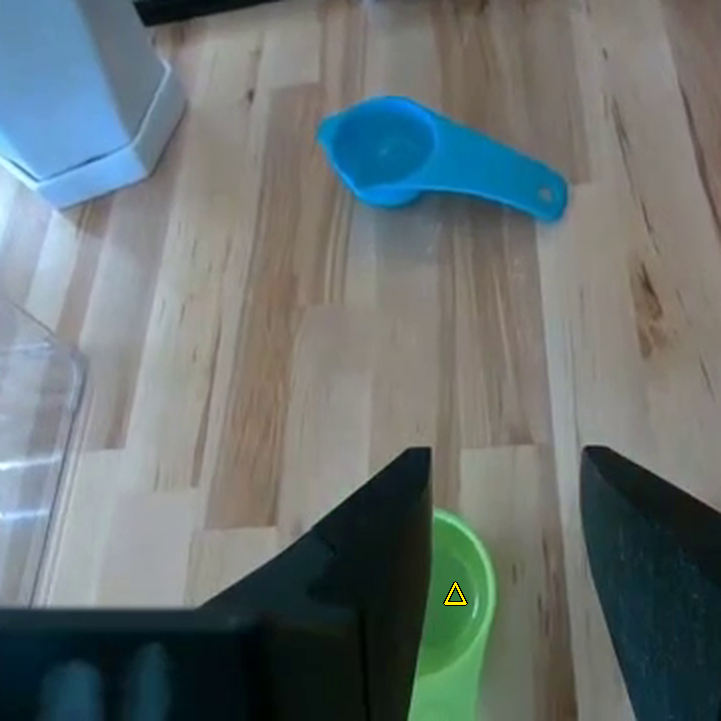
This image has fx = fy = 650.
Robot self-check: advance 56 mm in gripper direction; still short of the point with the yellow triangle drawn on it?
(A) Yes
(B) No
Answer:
(A)
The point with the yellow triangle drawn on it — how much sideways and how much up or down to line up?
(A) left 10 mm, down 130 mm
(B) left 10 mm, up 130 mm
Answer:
(A)
